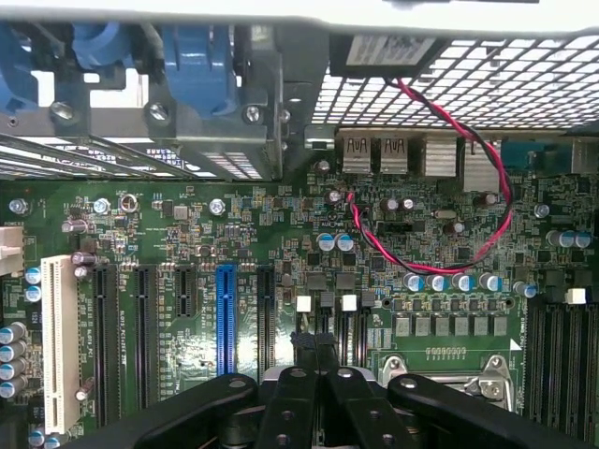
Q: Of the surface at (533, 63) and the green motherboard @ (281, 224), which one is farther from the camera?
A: green motherboard @ (281, 224)
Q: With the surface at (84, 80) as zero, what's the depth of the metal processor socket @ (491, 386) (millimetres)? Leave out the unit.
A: 113
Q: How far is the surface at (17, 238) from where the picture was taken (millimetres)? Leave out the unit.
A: 182
